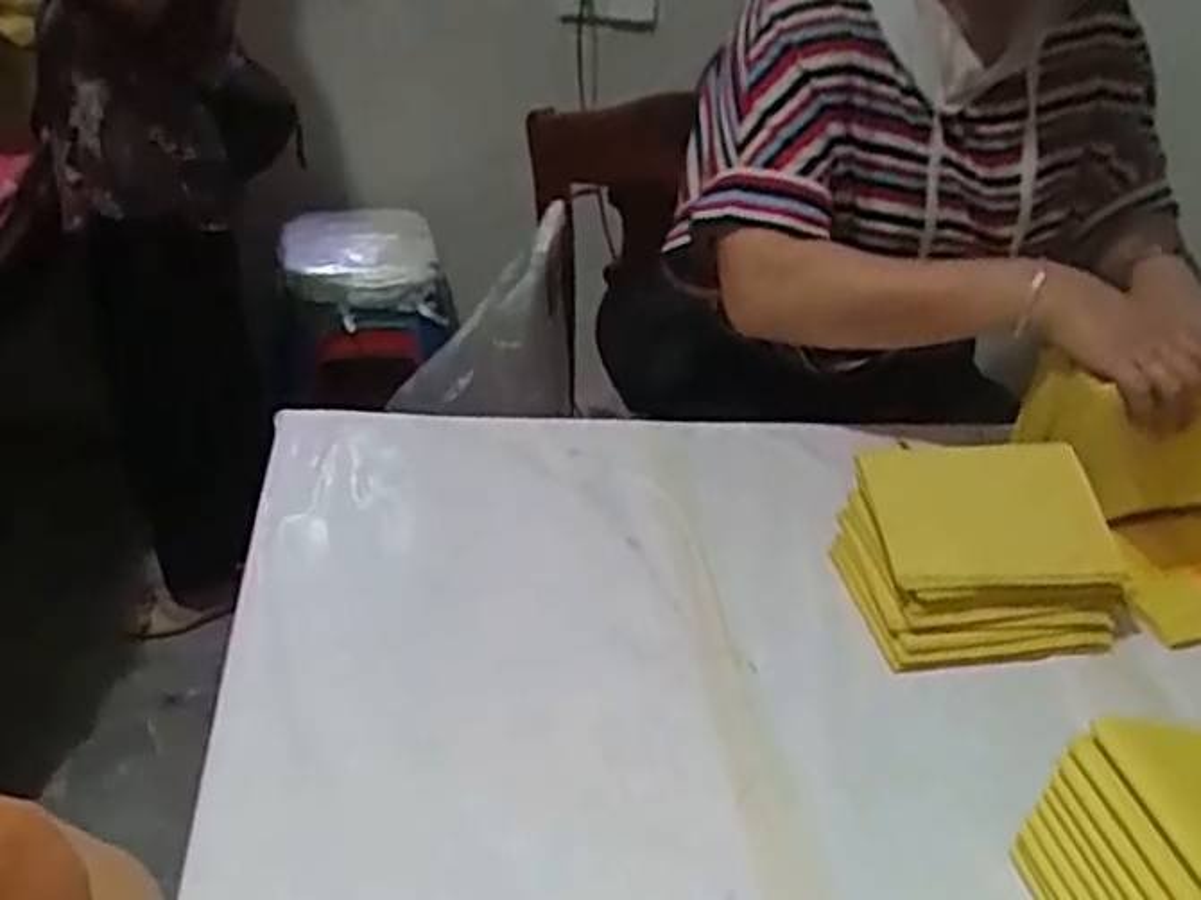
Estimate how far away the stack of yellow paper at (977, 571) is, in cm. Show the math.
Edges: (829, 556), (1123, 558)
True size ~ 20.8 cm
Apparent size = sqrt((1123 - 829)**2 + (558 - 556)**2) = 294 px
Focal length ~ 1070 px
Distance = focal length * true size / apparent size = 1070 * 20.8 / 294 = 75.7 cm
